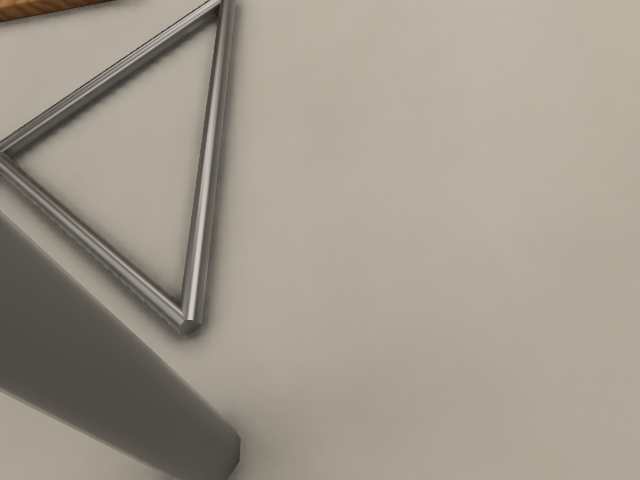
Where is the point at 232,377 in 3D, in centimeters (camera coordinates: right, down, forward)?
(-3.4, 5.4, 21.3)

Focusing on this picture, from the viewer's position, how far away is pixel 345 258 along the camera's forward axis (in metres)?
0.235

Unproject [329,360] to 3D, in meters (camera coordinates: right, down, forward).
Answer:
(0.004, 0.047, 0.210)

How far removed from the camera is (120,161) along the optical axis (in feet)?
0.969

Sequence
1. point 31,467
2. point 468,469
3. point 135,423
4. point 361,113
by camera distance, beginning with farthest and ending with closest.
point 361,113 → point 31,467 → point 468,469 → point 135,423

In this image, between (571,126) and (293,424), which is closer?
(293,424)

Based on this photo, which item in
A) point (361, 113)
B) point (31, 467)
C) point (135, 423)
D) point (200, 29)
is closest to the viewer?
point (135, 423)

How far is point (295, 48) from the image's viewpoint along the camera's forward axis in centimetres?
32.4

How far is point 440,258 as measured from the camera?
0.743ft

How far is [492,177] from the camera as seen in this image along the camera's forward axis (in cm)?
24.5

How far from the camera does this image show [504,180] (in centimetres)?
24.3

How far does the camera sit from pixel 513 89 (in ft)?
0.898

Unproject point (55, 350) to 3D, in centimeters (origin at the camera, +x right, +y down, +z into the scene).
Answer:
(-5.0, 2.1, 10.3)

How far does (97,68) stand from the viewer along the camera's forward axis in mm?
349

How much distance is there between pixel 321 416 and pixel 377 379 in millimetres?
25

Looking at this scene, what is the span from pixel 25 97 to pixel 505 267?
0.308m

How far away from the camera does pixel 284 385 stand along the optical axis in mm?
207

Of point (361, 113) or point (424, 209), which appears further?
point (361, 113)

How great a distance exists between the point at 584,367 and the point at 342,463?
0.300ft

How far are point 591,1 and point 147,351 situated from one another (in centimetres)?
30.0

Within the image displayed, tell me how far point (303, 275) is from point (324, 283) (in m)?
0.010

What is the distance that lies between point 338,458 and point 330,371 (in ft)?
0.104

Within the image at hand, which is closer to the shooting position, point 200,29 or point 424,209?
point 424,209
